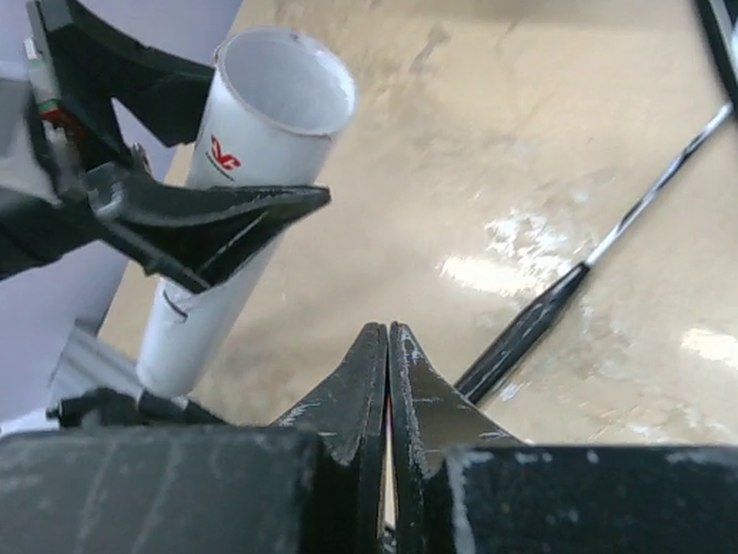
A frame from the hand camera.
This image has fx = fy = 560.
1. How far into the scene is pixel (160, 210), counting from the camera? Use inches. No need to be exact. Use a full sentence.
Pixel (160, 210) appears at a camera distance of 9 inches.
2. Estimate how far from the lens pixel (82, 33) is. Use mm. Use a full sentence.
The depth of pixel (82, 33) is 241 millimetres.
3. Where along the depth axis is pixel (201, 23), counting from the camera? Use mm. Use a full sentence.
Along the camera's viewing axis, pixel (201, 23) is 772 millimetres out.
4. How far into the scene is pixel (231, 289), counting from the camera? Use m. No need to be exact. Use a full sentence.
The z-distance from the camera to pixel (231, 289) is 0.37 metres.
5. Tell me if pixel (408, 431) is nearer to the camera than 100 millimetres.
yes
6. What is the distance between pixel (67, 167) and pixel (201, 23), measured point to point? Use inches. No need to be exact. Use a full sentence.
Taking depth into account, pixel (67, 167) and pixel (201, 23) are 25 inches apart.
